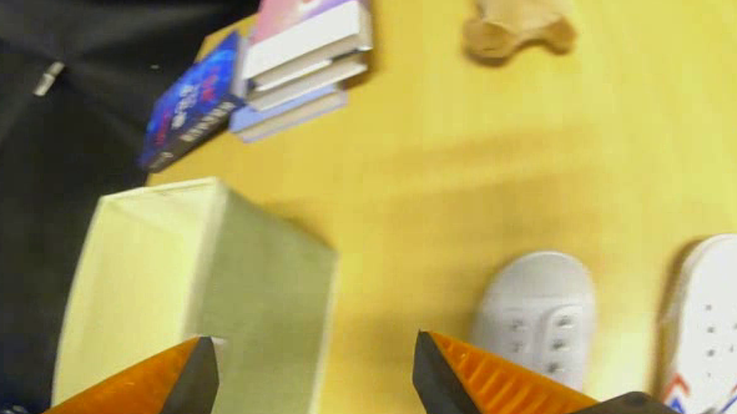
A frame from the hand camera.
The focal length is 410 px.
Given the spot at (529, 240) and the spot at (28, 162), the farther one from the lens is the spot at (28, 162).
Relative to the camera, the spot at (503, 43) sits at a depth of 35.8 centimeters.
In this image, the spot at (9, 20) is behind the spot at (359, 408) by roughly 32.2 centimeters.
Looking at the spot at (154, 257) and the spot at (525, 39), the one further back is the spot at (154, 257).
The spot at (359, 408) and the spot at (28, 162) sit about 97.4 centimeters from each other.
